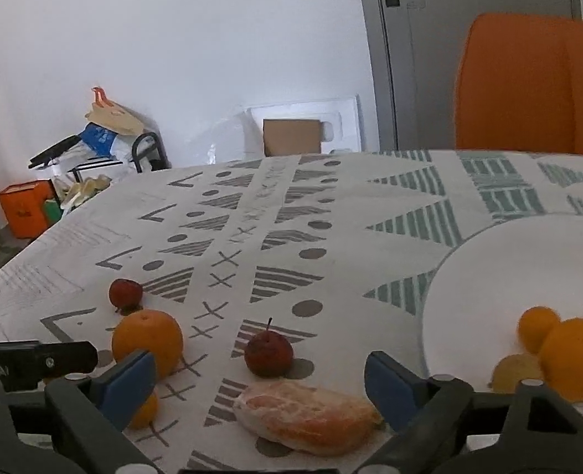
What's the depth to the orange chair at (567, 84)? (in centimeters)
55.7 cm.
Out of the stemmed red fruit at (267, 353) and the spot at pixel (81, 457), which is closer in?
Going with the spot at pixel (81, 457).
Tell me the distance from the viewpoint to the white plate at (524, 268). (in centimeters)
Approximately 21.1 cm.
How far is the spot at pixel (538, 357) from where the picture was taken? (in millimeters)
Somewhere near 157 mm.
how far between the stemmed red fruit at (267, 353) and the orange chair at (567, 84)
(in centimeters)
~68.3 cm
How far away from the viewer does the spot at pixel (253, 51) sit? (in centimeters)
The camera is 154.4 cm from the spot at pixel (253, 51).
